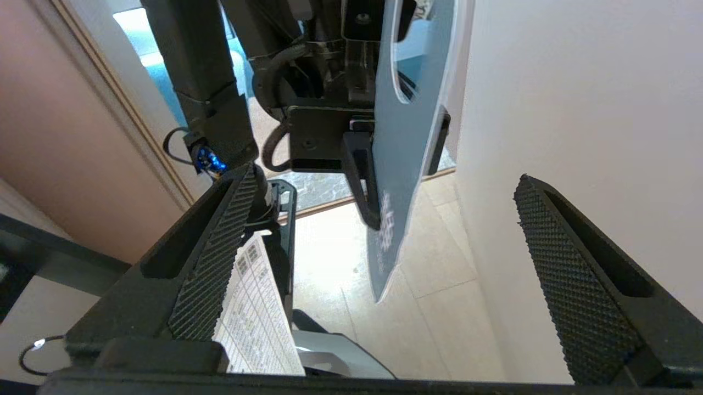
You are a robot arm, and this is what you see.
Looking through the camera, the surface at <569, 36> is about 44.8 cm away.
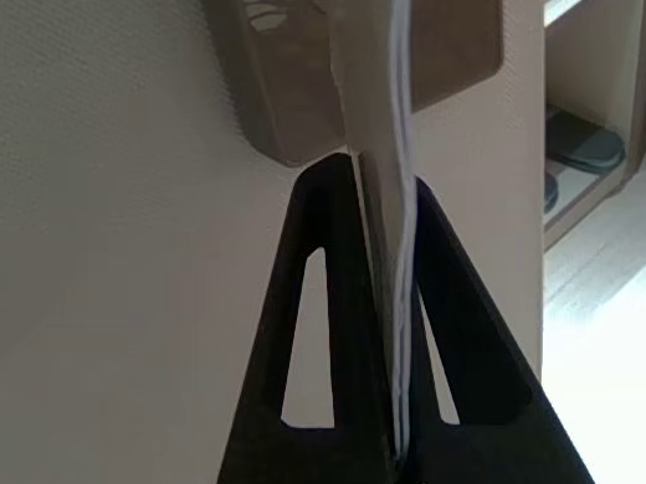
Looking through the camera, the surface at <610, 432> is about 107.3 cm away.
